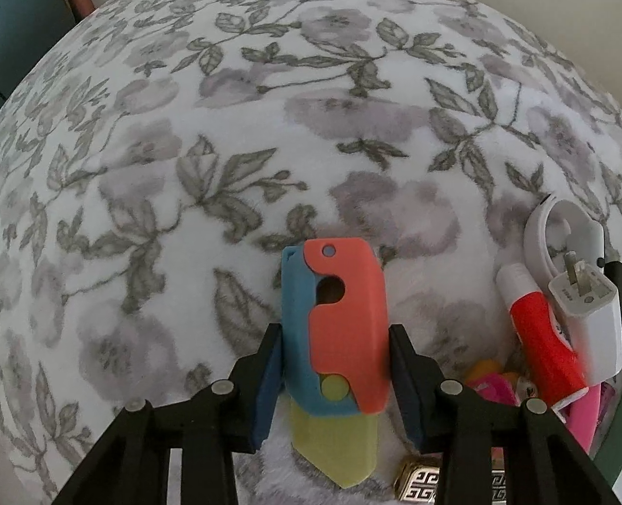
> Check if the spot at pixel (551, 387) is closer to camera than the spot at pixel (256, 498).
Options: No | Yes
Yes
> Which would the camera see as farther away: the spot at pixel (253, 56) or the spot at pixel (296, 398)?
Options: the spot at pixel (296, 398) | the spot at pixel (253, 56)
the spot at pixel (253, 56)
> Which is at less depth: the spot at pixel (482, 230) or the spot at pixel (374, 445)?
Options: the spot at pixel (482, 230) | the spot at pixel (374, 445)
the spot at pixel (374, 445)
